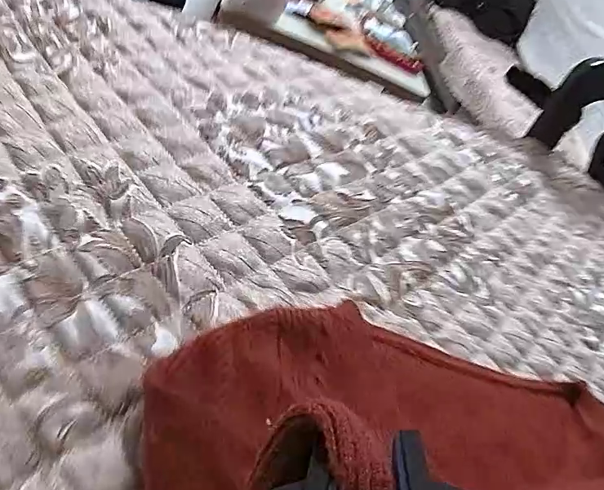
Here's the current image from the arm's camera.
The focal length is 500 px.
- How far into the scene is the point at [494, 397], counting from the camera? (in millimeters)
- Close to 273 mm.
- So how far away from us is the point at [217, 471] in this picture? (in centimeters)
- It's 16.7 cm away.
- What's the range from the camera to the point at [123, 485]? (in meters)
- 0.167 m, roughly.
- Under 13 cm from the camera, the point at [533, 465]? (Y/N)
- N
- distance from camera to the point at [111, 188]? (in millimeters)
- About 258 mm from the camera.
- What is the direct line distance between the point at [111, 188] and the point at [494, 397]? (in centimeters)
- Approximately 24.9 cm.
